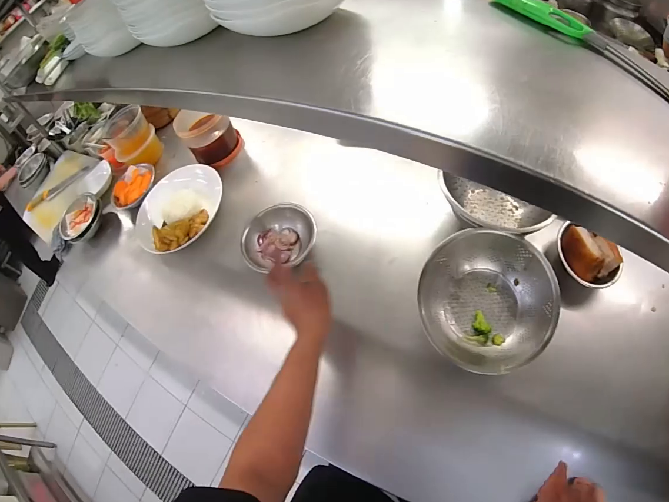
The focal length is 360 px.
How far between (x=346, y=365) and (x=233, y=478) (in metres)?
0.349

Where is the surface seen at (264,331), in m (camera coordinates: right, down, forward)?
(-0.138, 0.155, 0.686)

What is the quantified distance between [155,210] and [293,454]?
70.0 centimetres

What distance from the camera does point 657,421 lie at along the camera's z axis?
0.427m

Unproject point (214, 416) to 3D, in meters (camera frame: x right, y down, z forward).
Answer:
(-0.547, 0.715, 1.422)

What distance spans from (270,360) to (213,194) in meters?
0.416

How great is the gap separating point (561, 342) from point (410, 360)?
0.964 ft

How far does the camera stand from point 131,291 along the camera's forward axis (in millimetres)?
864

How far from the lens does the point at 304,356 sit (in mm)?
490

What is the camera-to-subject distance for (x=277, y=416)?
1.344 feet

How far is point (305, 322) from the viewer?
51.5cm

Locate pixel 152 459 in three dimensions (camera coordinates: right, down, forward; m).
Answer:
(-0.928, 0.989, 1.396)

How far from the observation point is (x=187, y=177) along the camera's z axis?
0.830 meters

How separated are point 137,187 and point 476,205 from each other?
87.6 cm

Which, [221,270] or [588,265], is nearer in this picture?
[588,265]

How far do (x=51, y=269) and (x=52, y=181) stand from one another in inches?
55.39

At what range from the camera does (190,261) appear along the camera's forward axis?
800 mm

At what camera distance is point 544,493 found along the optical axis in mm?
431

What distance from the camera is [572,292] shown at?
613mm
